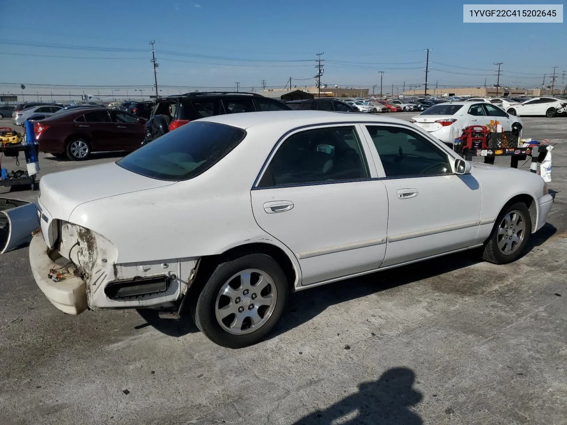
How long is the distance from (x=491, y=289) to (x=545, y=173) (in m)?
3.21

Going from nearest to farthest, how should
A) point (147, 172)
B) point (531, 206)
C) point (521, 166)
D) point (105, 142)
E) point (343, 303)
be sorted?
point (147, 172), point (343, 303), point (531, 206), point (521, 166), point (105, 142)

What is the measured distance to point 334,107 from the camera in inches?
728

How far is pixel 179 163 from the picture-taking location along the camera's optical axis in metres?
3.47

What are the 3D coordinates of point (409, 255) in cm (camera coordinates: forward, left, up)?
(406, -110, -37)

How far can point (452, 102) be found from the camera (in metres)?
15.8

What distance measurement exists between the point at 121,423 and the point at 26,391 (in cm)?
74

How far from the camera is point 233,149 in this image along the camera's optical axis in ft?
10.8

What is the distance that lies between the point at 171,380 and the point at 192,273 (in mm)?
698

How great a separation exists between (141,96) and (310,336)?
80.1m

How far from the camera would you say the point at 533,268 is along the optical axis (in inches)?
194

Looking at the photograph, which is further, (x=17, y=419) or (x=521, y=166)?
(x=521, y=166)

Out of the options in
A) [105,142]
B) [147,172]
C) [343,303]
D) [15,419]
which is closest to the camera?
[15,419]

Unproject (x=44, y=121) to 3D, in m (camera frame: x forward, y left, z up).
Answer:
(13.38, 6.87, 2.63)

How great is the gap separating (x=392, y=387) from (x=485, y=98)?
51.0 m

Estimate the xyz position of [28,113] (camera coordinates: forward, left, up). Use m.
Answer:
(30.59, 16.74, 6.53)

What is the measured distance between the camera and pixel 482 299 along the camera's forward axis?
4.20m

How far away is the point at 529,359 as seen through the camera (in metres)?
3.23

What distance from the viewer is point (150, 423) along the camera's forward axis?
2.62 m

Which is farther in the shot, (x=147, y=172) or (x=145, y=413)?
(x=147, y=172)

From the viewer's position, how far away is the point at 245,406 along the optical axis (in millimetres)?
2777

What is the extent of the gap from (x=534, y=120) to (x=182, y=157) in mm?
31903

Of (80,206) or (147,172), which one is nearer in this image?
(80,206)
